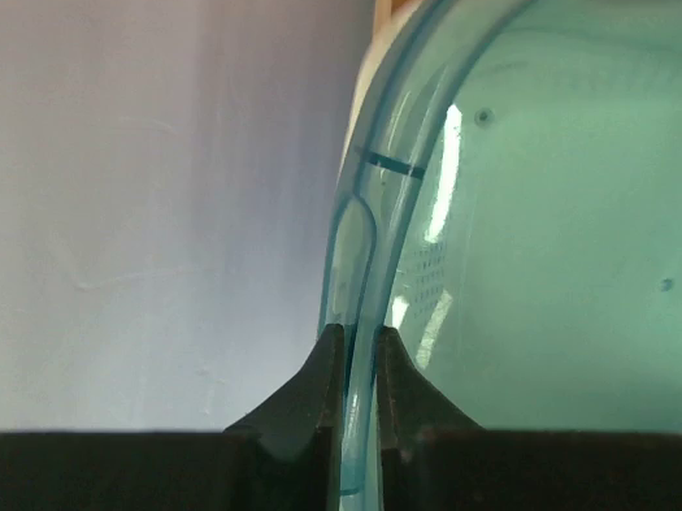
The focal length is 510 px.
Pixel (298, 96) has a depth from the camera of 38.2 centimeters.
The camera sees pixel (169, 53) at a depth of 27.3 centimeters.
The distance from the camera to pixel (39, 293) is 23.7 centimeters.
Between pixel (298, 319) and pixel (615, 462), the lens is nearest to pixel (615, 462).
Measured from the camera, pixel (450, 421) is 7.8 centimeters away.
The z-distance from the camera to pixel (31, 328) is 23.7 centimeters.
